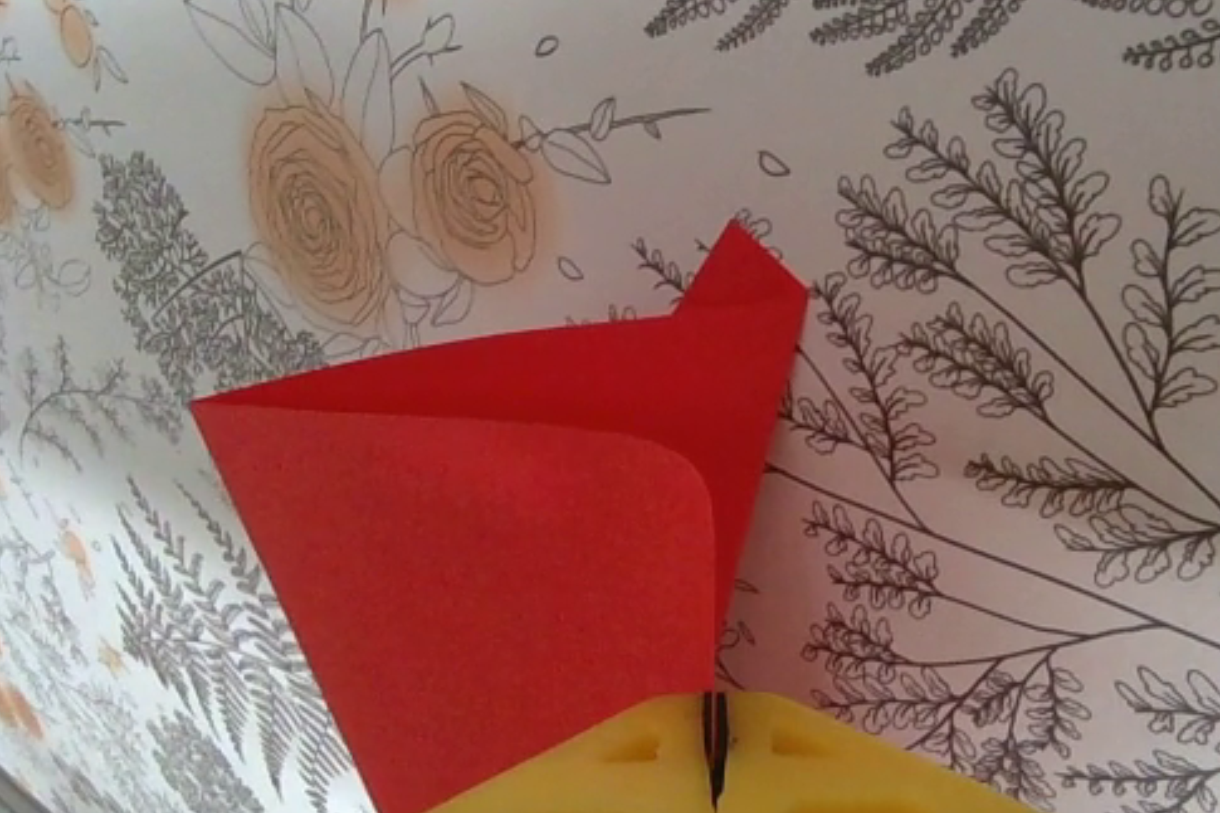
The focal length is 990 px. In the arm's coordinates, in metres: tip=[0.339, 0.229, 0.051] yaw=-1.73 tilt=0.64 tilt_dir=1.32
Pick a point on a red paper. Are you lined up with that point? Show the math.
Red paper: at (496, 522)
Going straight down, the gripper lands at: (896, 557)
Error right in the image ≈ -0.045 m
Error up in the image ≈ 0.003 m
Image right, in the arm's axes = (cos(yaw), sin(yaw)) = (cos(-1.73), sin(-1.73)) = (-0.159, -0.987)
Image up, in the arm's axes = (-sin(yaw), cos(yaw)) = (0.987, -0.159)
Move = error right * image right + error up * image up = -0.045 * (-0.159, -0.987) + 0.003 * (0.987, -0.159) = (0.010, 0.044) m
New position = tip + move = (0.339, 0.229) + (0.010, 0.044) = (0.349, 0.273) m
Distance to move = sqrt(0.010^2 + 0.044^2) = 0.045 m
Lined up (within 0.02 m)? 0.045 >= 0.02, so no
